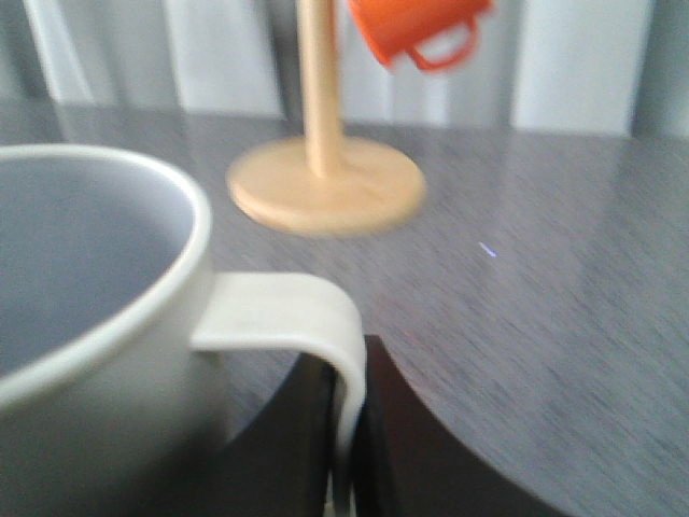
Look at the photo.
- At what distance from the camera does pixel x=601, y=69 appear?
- ~17.0 in.
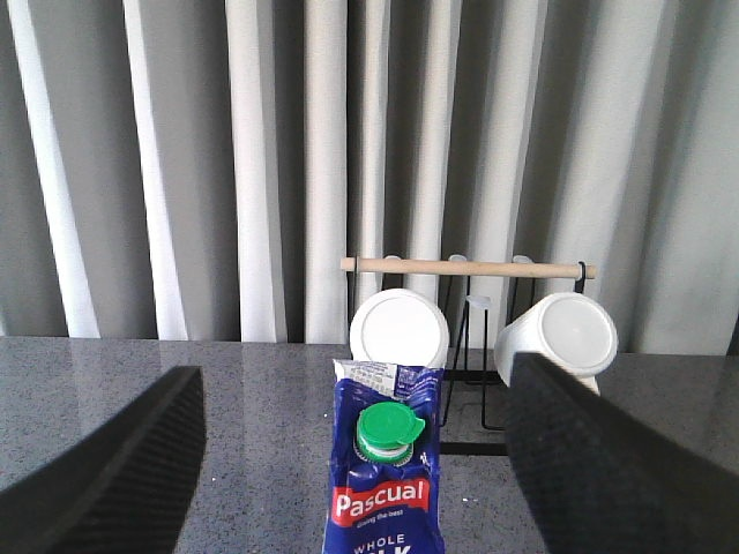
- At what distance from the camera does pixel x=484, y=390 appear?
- ~25.0 in.
